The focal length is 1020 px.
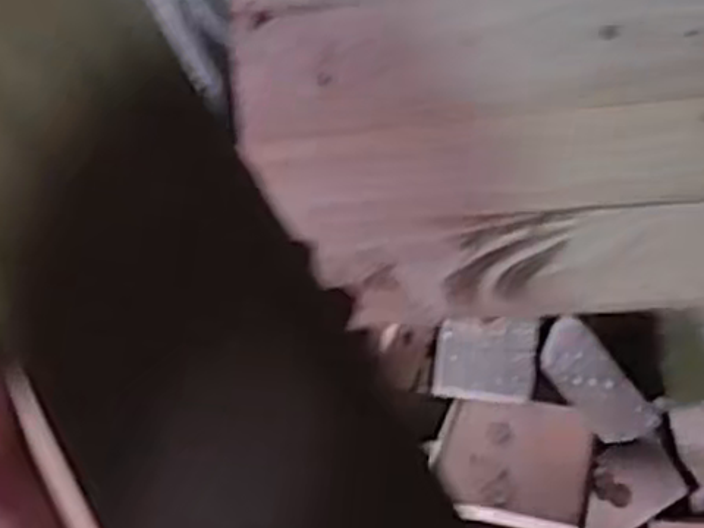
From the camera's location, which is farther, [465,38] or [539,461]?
[539,461]

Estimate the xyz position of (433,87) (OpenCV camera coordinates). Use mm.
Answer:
(54, -117, 667)

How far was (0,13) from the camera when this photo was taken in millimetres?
449

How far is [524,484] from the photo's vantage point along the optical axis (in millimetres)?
1237

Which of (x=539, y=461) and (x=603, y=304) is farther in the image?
(x=539, y=461)

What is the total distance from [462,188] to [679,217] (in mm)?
139

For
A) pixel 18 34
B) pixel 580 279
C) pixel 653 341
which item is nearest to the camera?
pixel 18 34

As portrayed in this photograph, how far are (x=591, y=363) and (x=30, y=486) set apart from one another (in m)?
0.864

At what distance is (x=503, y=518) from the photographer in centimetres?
114.0

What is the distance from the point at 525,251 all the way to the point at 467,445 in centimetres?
66.7

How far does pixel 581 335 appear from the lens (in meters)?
1.162

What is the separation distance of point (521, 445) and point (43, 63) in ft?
3.015

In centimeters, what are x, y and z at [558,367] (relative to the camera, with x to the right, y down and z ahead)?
(23.9, 12.0, 116.5)

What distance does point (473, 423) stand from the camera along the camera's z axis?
126.3 centimetres

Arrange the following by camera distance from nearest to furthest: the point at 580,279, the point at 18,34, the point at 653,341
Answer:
1. the point at 18,34
2. the point at 580,279
3. the point at 653,341

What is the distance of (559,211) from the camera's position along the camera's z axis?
24.92 inches

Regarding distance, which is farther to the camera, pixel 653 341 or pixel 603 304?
pixel 653 341

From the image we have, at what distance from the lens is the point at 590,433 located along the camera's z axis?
120.6 centimetres

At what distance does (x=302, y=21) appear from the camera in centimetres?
68.5

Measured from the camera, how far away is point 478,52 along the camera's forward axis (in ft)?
2.201

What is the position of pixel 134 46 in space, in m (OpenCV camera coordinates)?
(-0.097, -0.098, 0.464)

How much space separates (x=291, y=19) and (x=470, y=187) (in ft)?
0.552

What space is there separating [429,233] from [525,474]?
0.669 m
